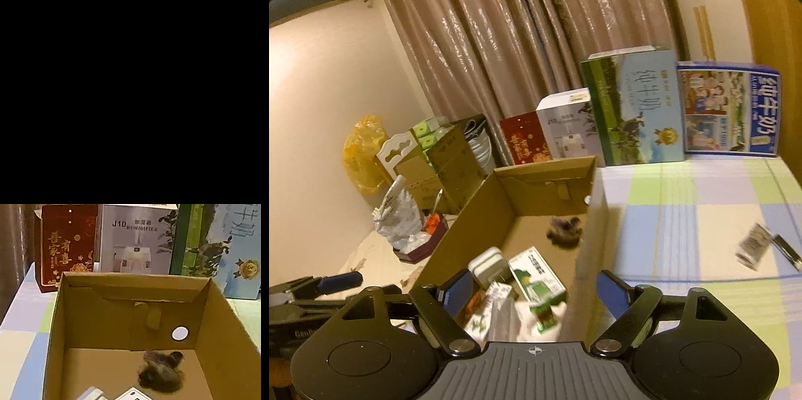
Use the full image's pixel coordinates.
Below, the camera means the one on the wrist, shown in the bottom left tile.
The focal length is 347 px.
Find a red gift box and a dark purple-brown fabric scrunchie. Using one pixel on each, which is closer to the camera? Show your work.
Red gift box: at (67, 254), depth ≈ 63.8 cm
Dark purple-brown fabric scrunchie: at (161, 371), depth ≈ 46.8 cm
Compare the depths: 46.8 < 63.8
Answer: dark purple-brown fabric scrunchie
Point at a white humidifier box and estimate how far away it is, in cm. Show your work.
Location: (138, 236)
Edges: (100, 228), (170, 235)
Size in pixels = √((170 − 100)² + (235 − 228)²) = 70 px
Actual size ≈ 12.9 cm
Distance = focal length × actual size / size in pixels = 347 × 12.9 / 70 = 63.9 cm
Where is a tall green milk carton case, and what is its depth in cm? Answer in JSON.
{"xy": [224, 227], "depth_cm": 59.6}
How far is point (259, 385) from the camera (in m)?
0.331
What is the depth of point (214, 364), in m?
0.459
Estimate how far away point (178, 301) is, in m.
0.487
